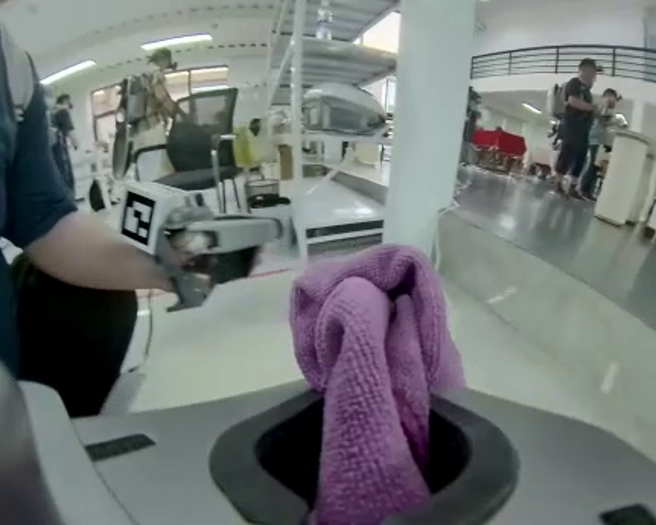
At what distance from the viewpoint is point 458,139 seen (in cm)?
84.4

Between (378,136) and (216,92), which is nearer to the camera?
(378,136)

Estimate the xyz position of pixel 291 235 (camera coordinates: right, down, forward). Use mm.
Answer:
(-218, -162, 1381)

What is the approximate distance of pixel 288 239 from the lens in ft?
4.527

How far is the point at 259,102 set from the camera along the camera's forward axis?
184.08 inches

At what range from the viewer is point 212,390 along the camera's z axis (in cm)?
61.5

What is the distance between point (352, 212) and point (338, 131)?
0.485 metres

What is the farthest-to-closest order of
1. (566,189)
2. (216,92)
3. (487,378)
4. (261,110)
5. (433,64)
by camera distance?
(261,110), (566,189), (216,92), (433,64), (487,378)

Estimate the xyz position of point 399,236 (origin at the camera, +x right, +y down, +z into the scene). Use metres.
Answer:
(0.351, -0.130, 1.097)

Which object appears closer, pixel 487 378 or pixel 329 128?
pixel 487 378

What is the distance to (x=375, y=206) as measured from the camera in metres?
1.490

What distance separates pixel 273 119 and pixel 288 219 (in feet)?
4.546

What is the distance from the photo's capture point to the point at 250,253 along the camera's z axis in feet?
1.036

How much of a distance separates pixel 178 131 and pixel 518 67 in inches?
315.49

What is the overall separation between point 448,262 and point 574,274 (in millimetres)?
561

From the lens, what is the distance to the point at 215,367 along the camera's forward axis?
0.688 m

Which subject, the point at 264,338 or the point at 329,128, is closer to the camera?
the point at 264,338

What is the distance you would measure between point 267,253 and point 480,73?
28.383 feet

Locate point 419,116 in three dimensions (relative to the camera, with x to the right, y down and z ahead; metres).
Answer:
(0.352, -0.608, 0.801)

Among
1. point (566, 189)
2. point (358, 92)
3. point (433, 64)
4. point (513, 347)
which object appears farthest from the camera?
point (566, 189)

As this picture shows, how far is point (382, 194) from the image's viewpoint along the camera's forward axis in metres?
1.536

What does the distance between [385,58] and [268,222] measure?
47.27 inches

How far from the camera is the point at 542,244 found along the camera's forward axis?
0.653 metres
